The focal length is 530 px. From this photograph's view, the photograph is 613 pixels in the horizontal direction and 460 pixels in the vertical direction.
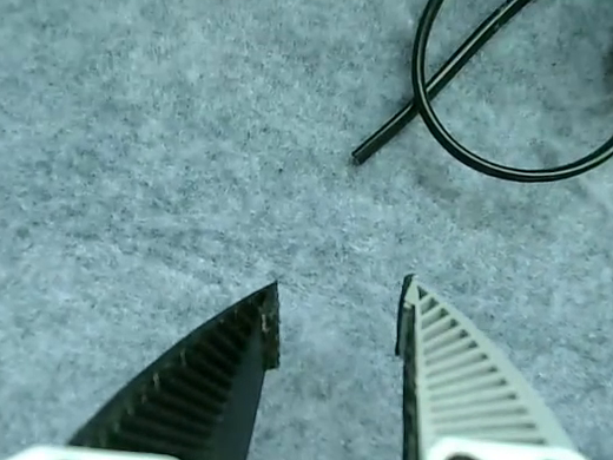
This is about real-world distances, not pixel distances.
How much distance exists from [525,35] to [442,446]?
12.2cm

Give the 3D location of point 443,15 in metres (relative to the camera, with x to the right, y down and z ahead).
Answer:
(0.038, -0.060, 0.149)

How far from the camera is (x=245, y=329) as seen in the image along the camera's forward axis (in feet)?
0.375

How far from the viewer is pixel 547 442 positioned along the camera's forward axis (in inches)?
3.14

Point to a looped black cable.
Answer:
(485, 165)

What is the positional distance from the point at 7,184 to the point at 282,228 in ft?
0.235

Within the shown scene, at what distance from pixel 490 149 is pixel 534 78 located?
2.4 cm

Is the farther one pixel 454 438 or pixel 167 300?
pixel 167 300

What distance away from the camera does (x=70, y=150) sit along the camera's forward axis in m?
0.140

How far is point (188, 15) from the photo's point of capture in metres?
0.142

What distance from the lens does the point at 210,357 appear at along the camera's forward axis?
0.104m

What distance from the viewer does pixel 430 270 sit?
0.490ft

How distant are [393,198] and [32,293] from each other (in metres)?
0.099

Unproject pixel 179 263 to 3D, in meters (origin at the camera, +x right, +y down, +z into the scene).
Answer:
(-0.034, 0.009, 0.143)

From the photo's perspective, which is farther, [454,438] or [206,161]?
[206,161]

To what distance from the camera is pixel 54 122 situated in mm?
139

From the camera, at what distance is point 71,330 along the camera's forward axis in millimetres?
140
